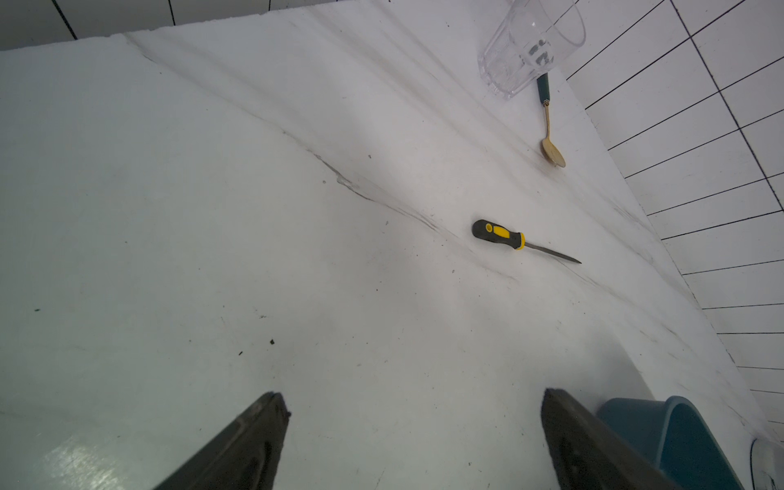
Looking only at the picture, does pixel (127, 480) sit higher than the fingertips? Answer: No.
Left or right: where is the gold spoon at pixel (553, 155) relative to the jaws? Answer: For the gold spoon at pixel (553, 155), it's right.
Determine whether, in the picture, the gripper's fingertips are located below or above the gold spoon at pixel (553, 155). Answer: In the picture, the gripper's fingertips are below the gold spoon at pixel (553, 155).
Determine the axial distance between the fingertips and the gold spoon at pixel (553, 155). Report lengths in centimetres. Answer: Roughly 30.1 centimetres.
